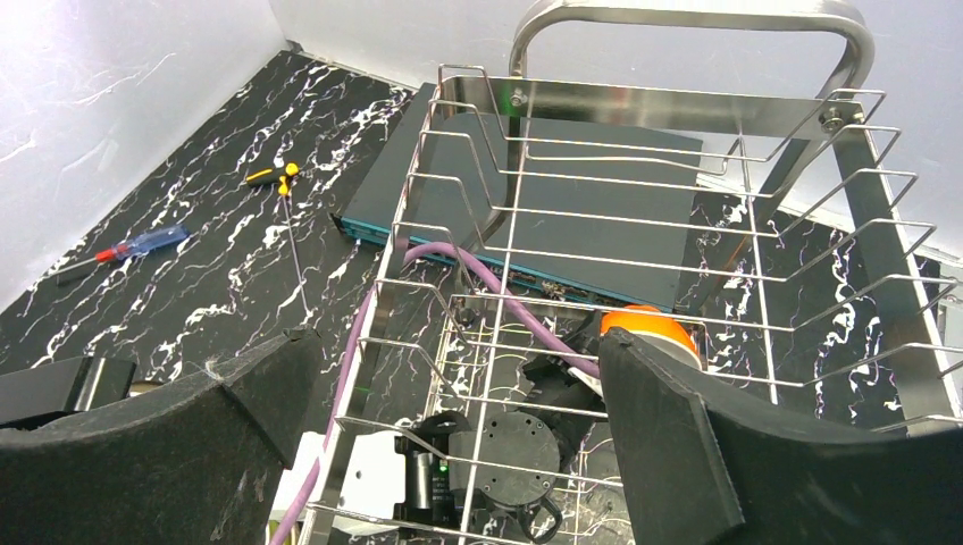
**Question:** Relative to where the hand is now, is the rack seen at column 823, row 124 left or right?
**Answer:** Looks like right.

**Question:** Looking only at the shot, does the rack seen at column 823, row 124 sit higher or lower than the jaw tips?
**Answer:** In the shot, the rack seen at column 823, row 124 appears higher than the jaw tips.

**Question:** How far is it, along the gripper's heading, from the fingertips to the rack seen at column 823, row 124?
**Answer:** 164 mm forward.

